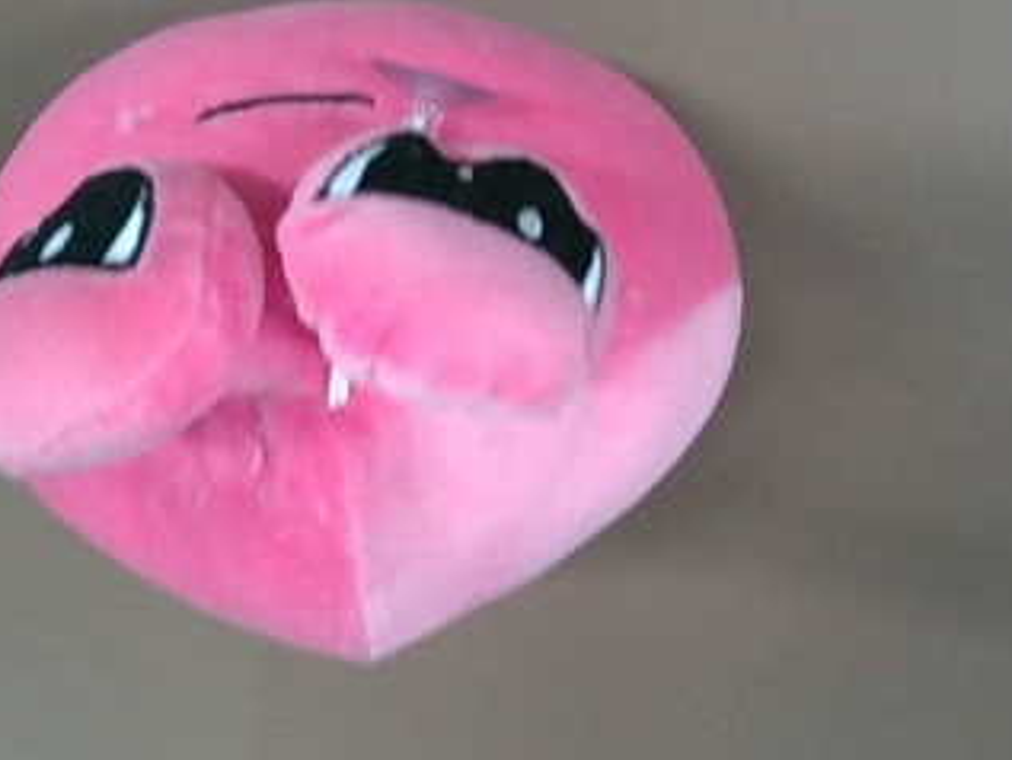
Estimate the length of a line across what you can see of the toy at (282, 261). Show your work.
Real span ≈ 15.8 cm
Edges: (45, 109), (644, 494)
Span in pixels = √((644 - 45)² + (494 - 109)²) = 712 px
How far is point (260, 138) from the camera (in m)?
0.225
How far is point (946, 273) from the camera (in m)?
0.360
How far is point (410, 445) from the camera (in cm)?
23.6
